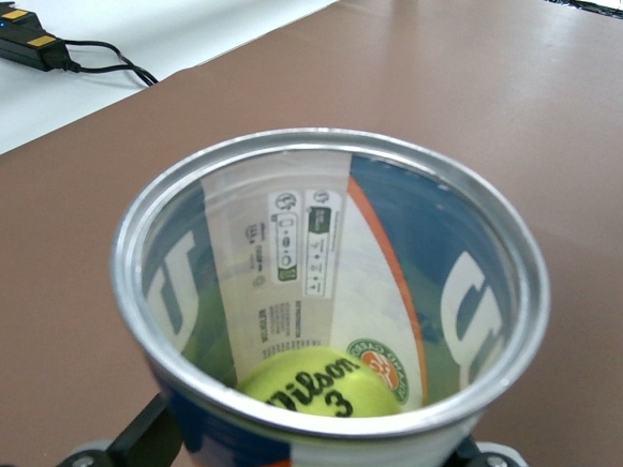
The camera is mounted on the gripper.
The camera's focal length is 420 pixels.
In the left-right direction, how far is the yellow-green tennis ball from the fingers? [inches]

0.3 inches right

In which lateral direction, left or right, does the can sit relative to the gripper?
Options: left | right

right

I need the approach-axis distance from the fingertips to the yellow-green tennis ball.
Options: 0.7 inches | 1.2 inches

0.7 inches

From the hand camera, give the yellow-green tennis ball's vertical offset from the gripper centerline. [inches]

0.3 inches up

